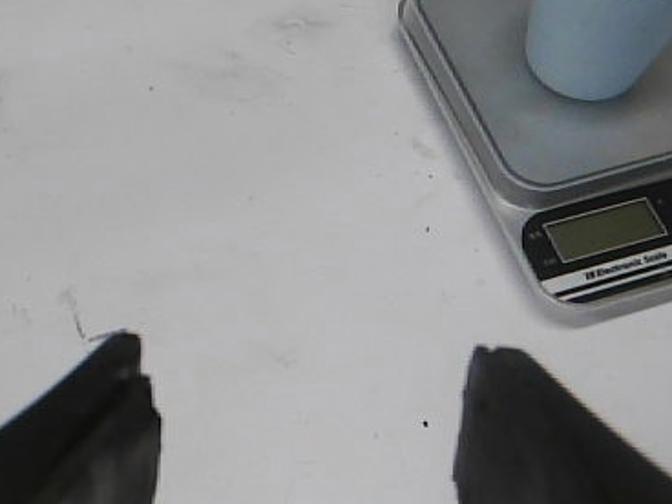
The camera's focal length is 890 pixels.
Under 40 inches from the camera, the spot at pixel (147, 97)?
Yes.
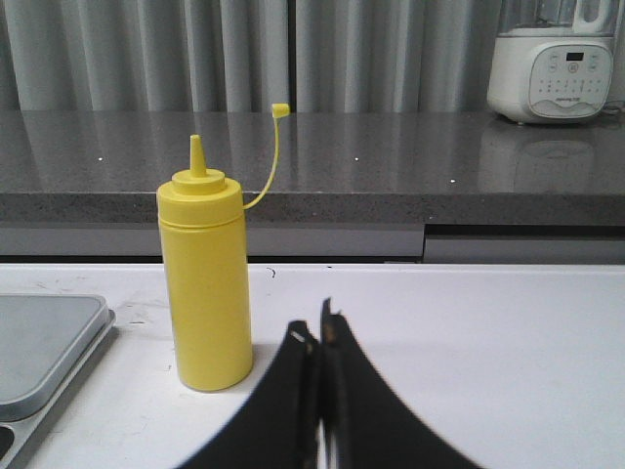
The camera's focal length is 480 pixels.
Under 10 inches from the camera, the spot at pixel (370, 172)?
No.
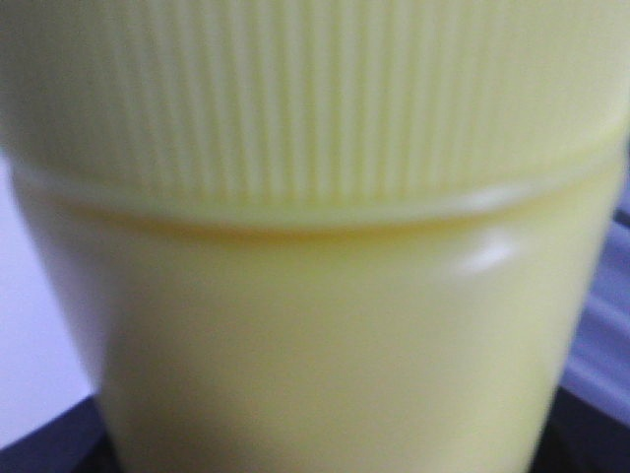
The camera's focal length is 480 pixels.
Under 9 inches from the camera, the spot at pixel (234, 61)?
Yes.
